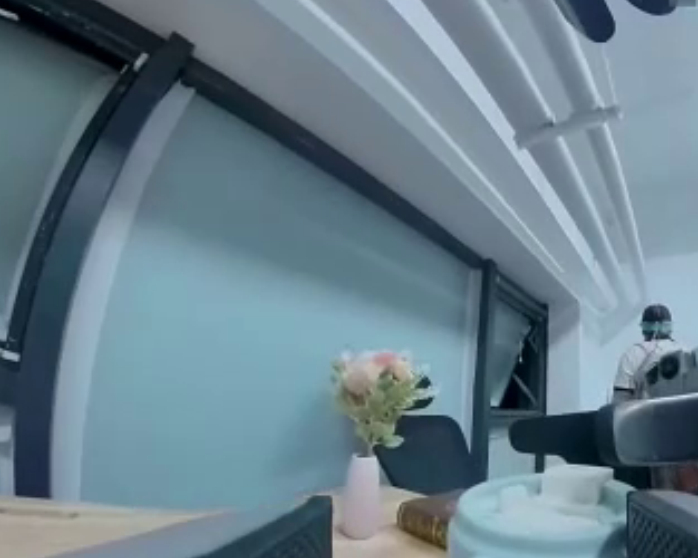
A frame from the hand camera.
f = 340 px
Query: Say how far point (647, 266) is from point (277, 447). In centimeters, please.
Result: 346.5 cm.
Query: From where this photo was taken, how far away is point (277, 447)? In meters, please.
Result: 0.998 m.
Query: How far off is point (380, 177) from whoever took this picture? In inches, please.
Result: 53.7 in.
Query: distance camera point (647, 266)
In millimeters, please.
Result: 2431 mm.
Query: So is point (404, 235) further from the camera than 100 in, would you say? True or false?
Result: False.
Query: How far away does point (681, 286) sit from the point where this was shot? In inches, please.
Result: 82.7 in.
